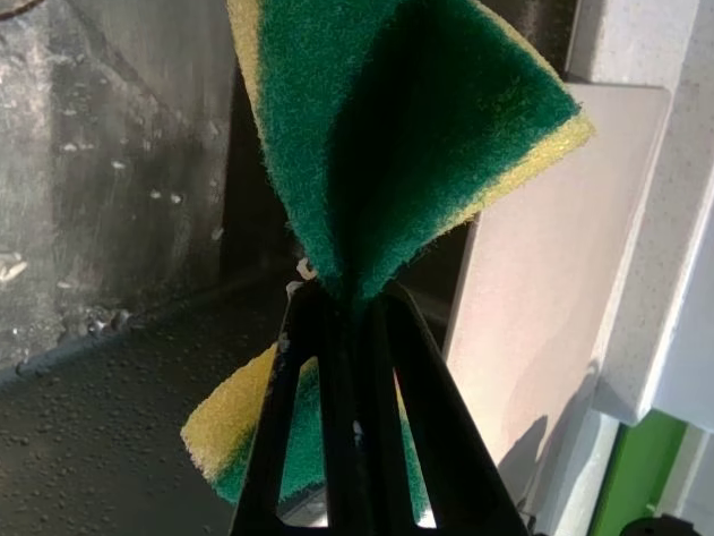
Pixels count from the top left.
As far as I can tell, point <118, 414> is 41.7 cm from the camera.
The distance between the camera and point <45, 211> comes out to 42.8 cm.
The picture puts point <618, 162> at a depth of 52.0 cm.
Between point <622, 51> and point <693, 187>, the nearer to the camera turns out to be point <622, 51>.
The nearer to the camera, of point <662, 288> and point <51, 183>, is point <51, 183>.
